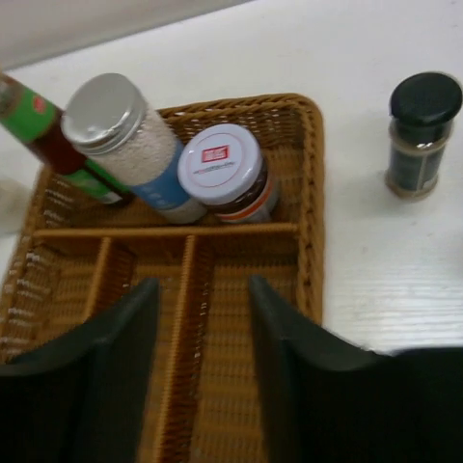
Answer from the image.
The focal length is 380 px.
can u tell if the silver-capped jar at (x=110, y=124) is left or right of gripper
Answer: The answer is left.
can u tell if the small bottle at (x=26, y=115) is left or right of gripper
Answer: The answer is left.
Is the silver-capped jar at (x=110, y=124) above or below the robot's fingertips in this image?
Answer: In the image, the silver-capped jar at (x=110, y=124) is above the robot's fingertips.
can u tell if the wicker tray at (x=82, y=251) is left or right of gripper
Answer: The answer is left.
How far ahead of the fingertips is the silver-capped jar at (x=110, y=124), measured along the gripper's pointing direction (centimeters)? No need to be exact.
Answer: I'd say 13 cm.
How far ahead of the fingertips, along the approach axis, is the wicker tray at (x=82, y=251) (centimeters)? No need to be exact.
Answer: 16 cm.
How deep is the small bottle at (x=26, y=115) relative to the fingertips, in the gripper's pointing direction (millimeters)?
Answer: About 175 mm, forward only.
